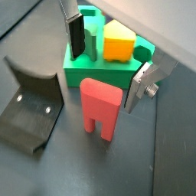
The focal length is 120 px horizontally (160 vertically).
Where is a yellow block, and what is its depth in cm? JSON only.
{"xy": [119, 42], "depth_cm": 23.8}
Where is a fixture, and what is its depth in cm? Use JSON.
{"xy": [31, 107], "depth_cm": 26.8}
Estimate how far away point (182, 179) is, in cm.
17.6
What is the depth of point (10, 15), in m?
0.420
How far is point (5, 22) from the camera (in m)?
0.405
